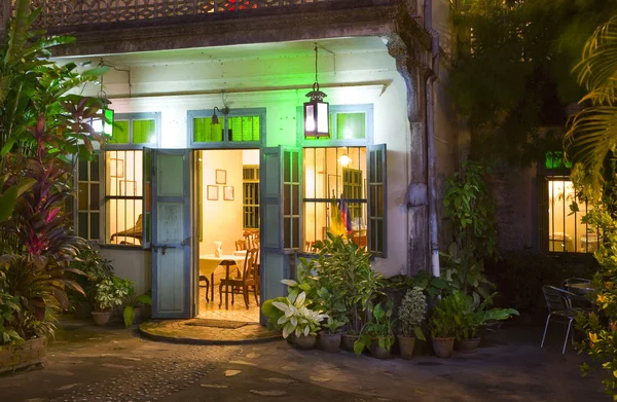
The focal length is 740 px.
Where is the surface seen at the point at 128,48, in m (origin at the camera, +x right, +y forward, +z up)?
(-2.53, 10.34, 2.13)

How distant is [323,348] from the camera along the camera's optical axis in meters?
9.44

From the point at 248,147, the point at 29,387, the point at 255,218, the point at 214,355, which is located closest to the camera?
the point at 29,387

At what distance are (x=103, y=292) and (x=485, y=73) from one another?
6581mm

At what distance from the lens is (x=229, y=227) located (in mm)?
15789

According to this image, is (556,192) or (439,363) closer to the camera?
(439,363)

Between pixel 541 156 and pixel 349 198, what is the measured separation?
3.17m

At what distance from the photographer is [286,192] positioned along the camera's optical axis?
1048 cm

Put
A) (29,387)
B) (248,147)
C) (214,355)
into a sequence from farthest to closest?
(248,147) > (214,355) > (29,387)

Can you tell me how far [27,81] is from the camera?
912 centimetres

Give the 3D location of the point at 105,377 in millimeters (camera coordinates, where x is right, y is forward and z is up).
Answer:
(-2205, 8016, -1920)

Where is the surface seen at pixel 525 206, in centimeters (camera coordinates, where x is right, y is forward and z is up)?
(368, 1248, -9)

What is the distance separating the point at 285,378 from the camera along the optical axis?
8.10 meters

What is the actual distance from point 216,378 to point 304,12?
4657mm

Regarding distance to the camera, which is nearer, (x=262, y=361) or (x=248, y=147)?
(x=262, y=361)

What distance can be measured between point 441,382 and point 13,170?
545 cm

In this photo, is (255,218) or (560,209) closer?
(560,209)

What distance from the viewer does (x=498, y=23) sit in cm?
1148

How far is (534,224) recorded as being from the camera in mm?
12453

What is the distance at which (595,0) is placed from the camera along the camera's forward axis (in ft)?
33.1

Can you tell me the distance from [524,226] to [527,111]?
220 cm

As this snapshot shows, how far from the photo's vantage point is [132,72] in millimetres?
11633

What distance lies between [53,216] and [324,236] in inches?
166
